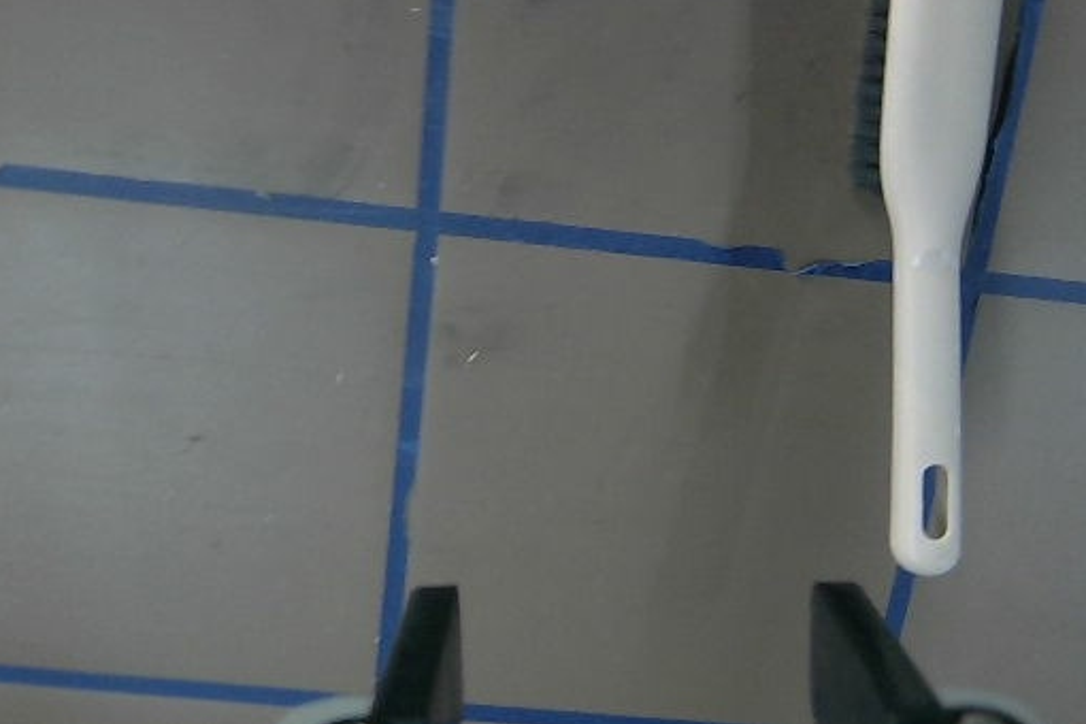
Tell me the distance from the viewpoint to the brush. 35.7 cm.
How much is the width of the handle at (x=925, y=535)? 2.4 cm.
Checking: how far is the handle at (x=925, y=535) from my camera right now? 37.2 cm.
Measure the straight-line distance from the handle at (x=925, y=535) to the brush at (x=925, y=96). 16.3 cm.
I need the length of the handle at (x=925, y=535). 12.1 cm.
